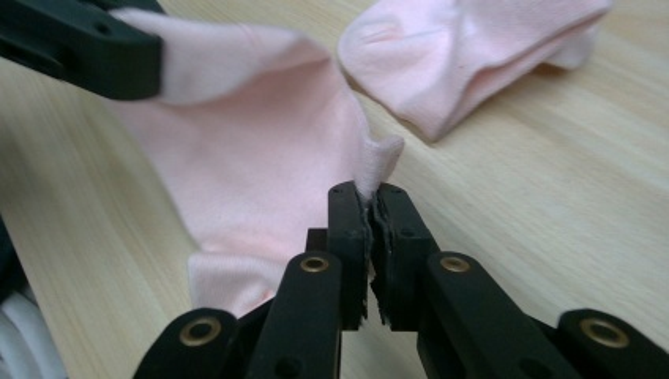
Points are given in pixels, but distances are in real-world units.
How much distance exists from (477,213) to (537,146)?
3.3cm

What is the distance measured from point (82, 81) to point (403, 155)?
101 millimetres

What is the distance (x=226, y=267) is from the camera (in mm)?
116

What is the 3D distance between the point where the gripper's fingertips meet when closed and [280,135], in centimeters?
4.0

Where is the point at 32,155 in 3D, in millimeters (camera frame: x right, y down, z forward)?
(-161, -18, 182)

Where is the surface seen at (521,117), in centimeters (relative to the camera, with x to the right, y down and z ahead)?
(6.9, -2.6, 12.6)

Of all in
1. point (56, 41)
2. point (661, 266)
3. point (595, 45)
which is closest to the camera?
point (56, 41)

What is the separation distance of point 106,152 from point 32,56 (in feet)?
0.317

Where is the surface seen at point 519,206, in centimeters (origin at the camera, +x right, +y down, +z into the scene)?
(6.2, 0.6, 11.4)

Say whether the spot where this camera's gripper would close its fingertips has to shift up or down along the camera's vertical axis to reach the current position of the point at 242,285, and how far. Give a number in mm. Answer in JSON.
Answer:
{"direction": "down", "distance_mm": 25}

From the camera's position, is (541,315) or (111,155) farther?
(111,155)

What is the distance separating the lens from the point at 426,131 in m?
0.129

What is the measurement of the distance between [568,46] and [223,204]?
13.1 cm

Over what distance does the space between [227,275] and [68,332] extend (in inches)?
3.11

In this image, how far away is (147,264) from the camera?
5.50 inches

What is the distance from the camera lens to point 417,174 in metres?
0.127

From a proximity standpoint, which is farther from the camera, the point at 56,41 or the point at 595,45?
the point at 595,45

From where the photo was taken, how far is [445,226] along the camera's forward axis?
0.385ft

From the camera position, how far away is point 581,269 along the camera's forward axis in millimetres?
103

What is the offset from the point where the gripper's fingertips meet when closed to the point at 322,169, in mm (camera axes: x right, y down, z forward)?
(-13, -13, 3)

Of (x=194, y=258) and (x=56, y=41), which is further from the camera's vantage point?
(x=194, y=258)

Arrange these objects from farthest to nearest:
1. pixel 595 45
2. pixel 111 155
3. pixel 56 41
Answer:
pixel 111 155, pixel 595 45, pixel 56 41

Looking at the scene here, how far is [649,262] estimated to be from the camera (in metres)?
0.100

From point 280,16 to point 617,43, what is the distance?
0.484 ft

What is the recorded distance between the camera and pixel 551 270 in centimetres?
10.5

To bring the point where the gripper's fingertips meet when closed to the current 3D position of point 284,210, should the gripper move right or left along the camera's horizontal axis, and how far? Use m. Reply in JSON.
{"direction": "left", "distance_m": 0.025}

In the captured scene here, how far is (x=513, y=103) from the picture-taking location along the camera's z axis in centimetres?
12.9
